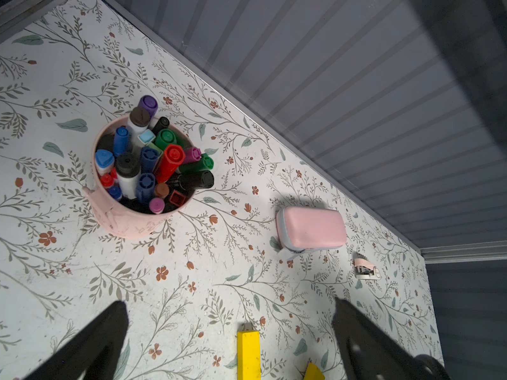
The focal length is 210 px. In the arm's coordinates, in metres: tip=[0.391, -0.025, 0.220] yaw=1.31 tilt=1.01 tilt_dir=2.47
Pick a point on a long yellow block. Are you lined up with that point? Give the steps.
Long yellow block: pixel (249, 345)
Spot straight below the gripper: (137, 300)
Error right in the picture ≈ 0.148 m
Error up in the picture ≈ -0.055 m
Picture right, in the arm's axes = (cos(yaw), sin(yaw)) = (cos(1.31), sin(1.31)) = (0.258, 0.966)
Picture up, in the arm's axes = (-sin(yaw), cos(yaw)) = (-0.966, 0.258)
Move = error right × picture right + error up × picture up = 0.148 × (0.258, 0.966) + (-0.055) × (-0.966, 0.258) = (0.091, 0.129) m
Target = tip + move = (0.391, -0.025) + (0.091, 0.129) = (0.482, 0.104) m
Distance to move = √(0.091² + 0.129²) = 0.158 m
Lined up (within 0.02 m)? 0.158 ≥ 0.02, so no
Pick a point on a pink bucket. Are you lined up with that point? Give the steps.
Pink bucket: pixel (116, 218)
Spot straight below the gripper: (137, 300)
Error right in the picture ≈ -0.044 m
Error up in the picture ≈ 0.064 m
Picture right, in the arm's axes = (cos(yaw), sin(yaw)) = (cos(1.31), sin(1.31)) = (0.258, 0.966)
Picture up, in the arm's axes = (-sin(yaw), cos(yaw)) = (-0.966, 0.258)
Move = error right × picture right + error up × picture up = -0.044 × (0.258, 0.966) + 0.064 × (-0.966, 0.258) = (-0.073, -0.026) m
Target = tip + move = (0.391, -0.025) + (-0.073, -0.026) = (0.318, -0.051) m
Distance to move = √((-0.073)² + (-0.026)²) = 0.077 m
Lined up (within 0.02 m)? 0.077 ≥ 0.02, so no
